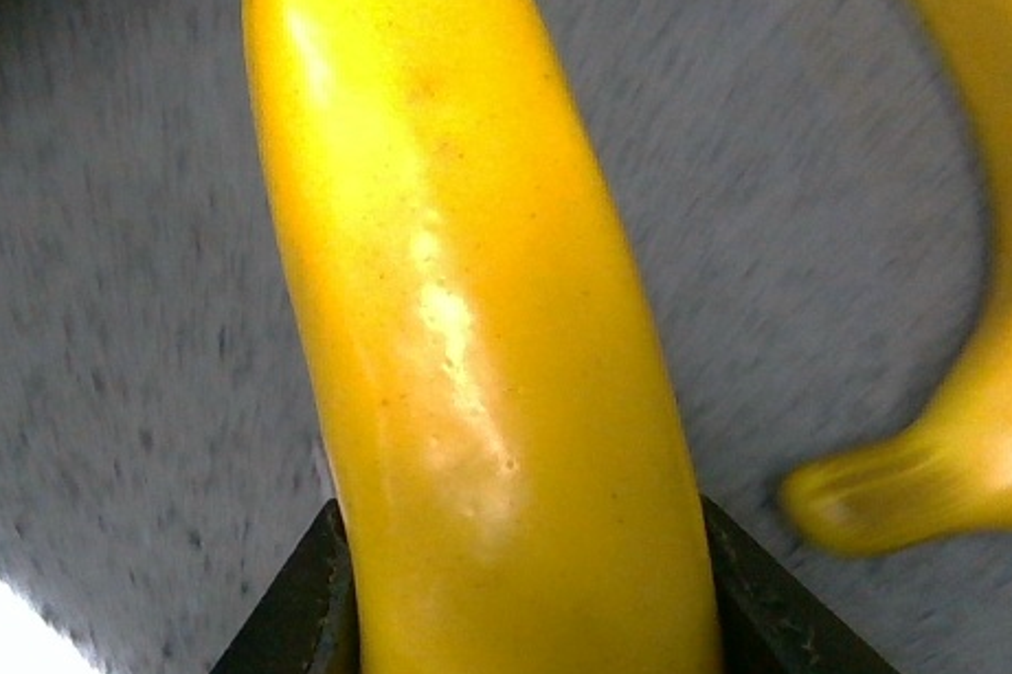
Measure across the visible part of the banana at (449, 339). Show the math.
True span ≈ 3.3 cm
Endpoints: (307, 360), (648, 310)
Span in the image = √((648 − 307)² + (360 − 310)²) = 345 px
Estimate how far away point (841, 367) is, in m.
0.172
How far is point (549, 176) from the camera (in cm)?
8.0
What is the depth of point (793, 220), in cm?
18.3
